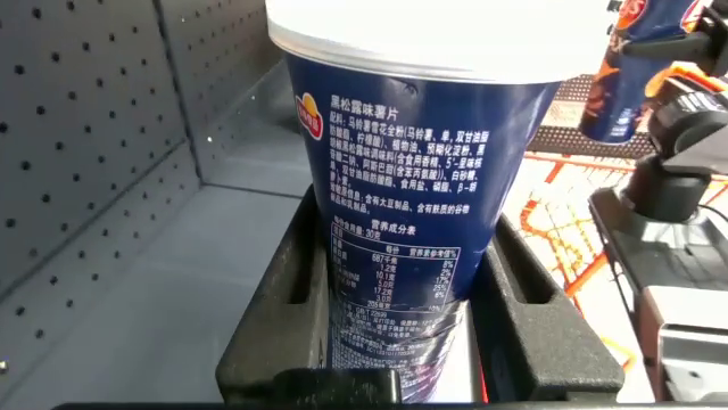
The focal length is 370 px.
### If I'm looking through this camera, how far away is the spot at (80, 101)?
Approximately 255 millimetres.

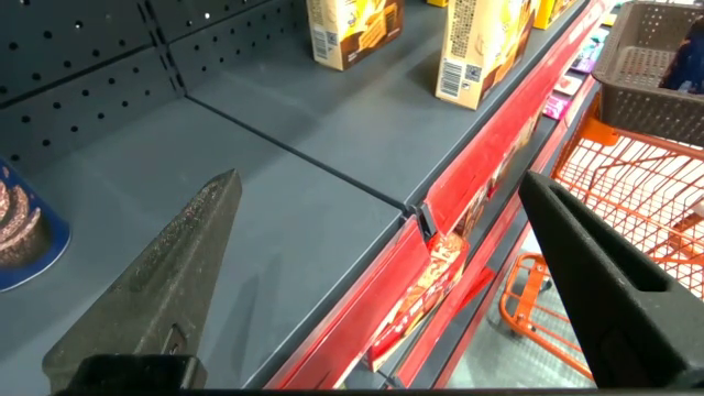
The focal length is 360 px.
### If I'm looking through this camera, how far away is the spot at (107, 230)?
Approximately 276 millimetres.

